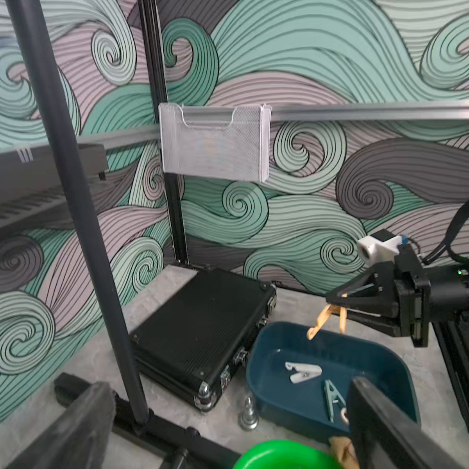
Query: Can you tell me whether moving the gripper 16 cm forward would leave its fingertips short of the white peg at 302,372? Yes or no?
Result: yes
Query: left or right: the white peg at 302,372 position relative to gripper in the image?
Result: right
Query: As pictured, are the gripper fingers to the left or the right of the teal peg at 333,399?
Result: left
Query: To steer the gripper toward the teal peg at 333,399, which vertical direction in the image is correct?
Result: down
